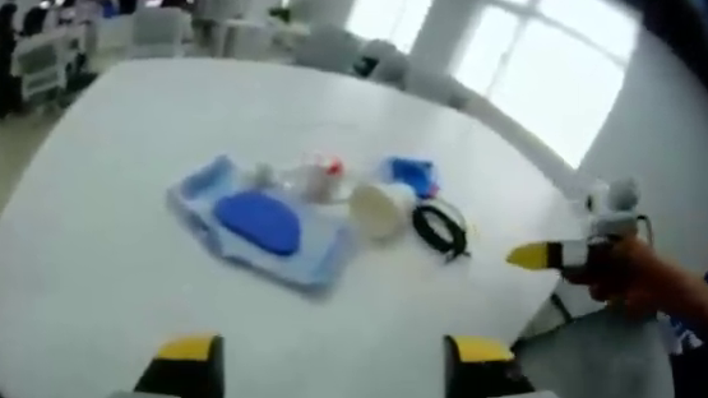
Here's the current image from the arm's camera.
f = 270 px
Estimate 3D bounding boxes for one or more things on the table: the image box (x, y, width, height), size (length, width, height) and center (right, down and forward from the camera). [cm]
1. light blue cloth: [168, 156, 187, 132], [21.1, 11.7, 2.2], [-10.4, 2.3, 28.7] cm

